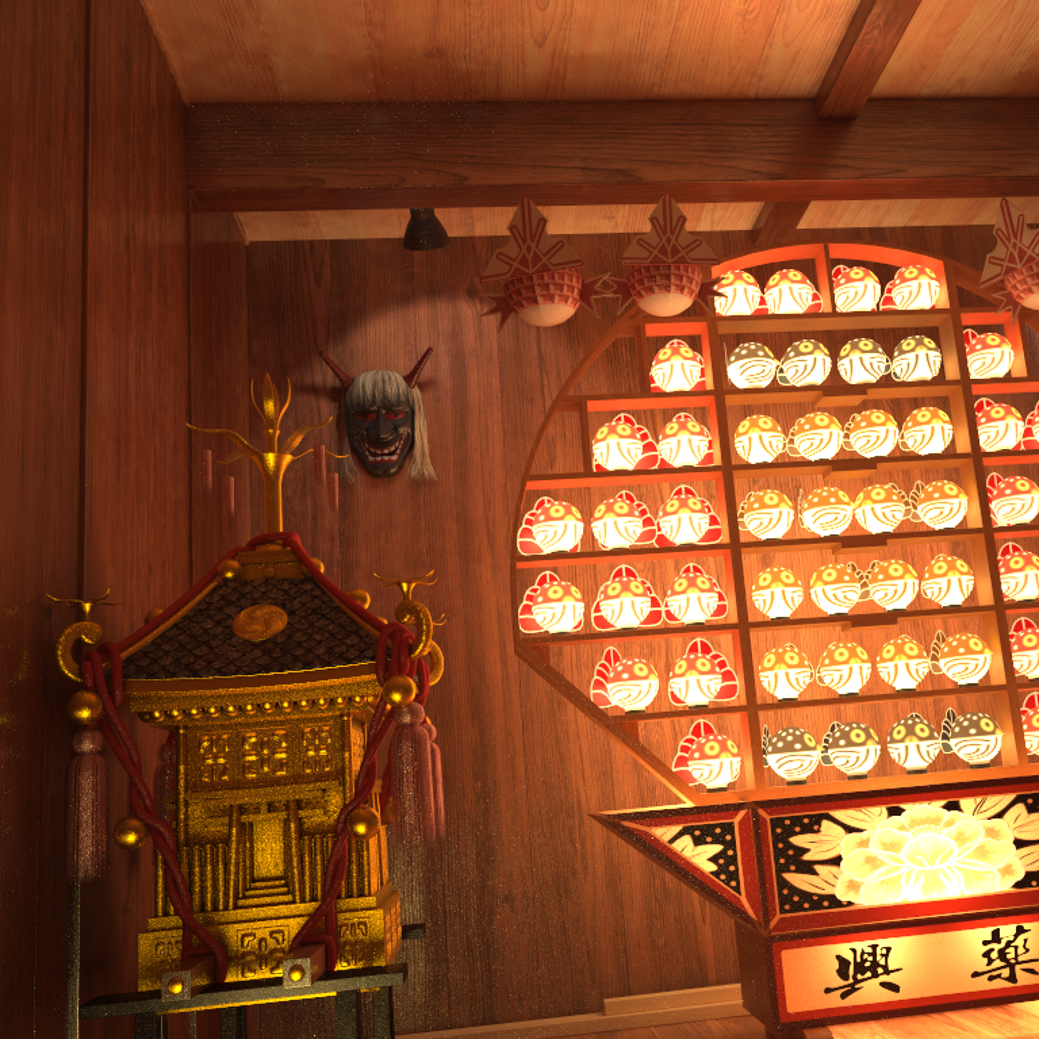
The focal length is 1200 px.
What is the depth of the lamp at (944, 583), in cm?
337.5
